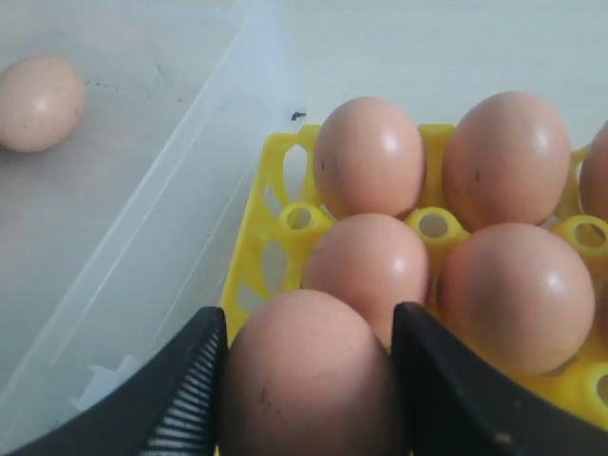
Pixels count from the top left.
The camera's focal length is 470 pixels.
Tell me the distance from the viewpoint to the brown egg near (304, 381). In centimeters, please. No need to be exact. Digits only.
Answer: 9
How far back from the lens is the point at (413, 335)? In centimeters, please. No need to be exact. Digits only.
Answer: 10
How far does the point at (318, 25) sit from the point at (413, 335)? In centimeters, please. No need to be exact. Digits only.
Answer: 25
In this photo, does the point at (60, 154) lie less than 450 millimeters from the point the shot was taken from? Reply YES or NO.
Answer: YES
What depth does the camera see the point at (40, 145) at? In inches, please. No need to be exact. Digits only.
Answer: 10
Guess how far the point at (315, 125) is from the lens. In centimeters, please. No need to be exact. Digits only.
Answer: 19
